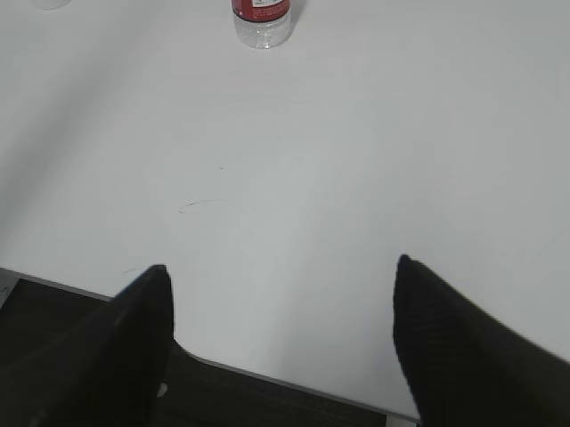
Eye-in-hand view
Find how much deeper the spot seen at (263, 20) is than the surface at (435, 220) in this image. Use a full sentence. The spot seen at (263, 20) is farther from the camera than the surface at (435, 220) by 0.084 m.
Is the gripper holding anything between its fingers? No, nothing.
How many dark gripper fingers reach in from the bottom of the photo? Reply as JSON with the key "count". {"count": 2}
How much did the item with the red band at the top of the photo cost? The photo doesn't show what it cost, so I can't tell.
